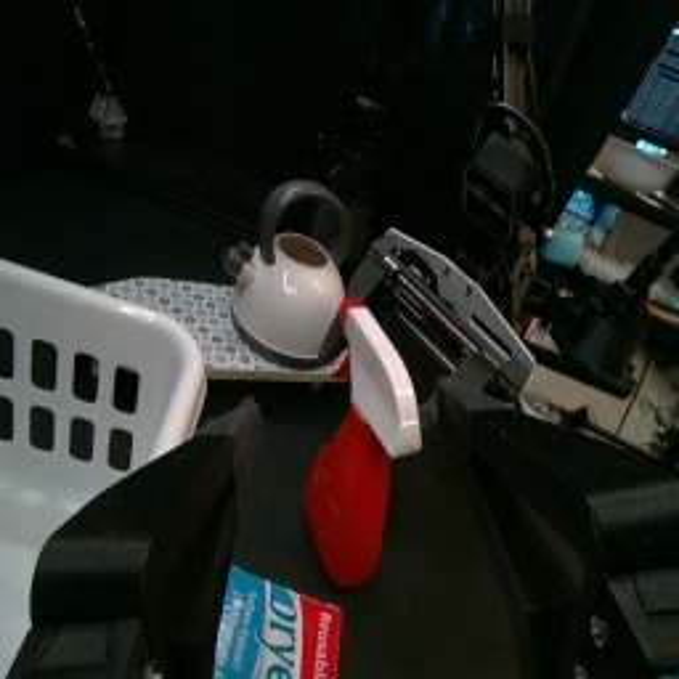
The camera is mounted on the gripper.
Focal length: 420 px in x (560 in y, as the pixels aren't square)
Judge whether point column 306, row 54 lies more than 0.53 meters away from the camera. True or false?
True
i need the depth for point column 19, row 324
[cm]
24 centimeters
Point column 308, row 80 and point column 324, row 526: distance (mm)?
595 millimeters
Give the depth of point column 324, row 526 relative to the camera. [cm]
30 centimeters
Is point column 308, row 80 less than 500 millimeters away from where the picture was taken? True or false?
False
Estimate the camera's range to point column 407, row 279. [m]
0.31 meters
